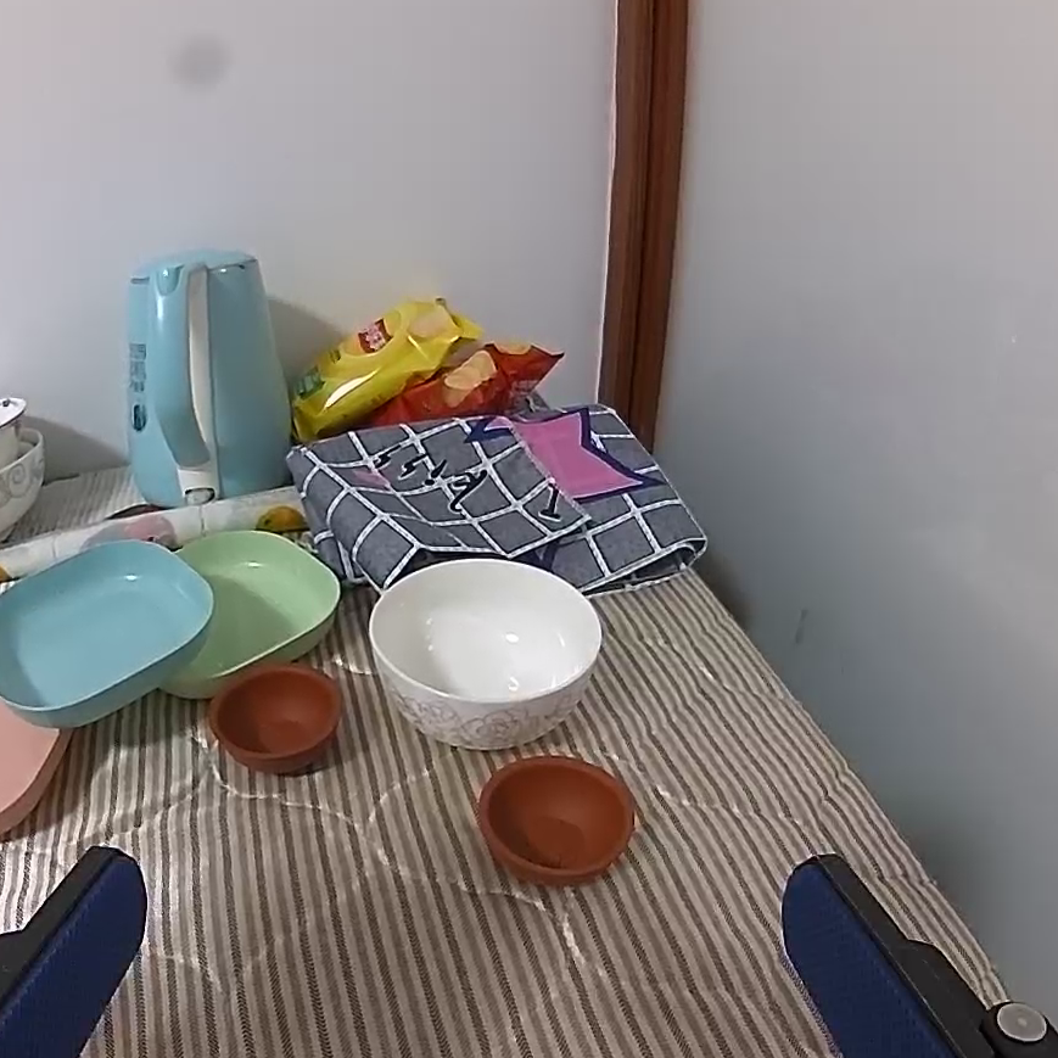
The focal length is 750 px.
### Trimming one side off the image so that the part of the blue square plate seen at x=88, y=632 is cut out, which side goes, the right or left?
Left.

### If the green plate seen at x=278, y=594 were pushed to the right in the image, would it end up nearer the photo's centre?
Yes.

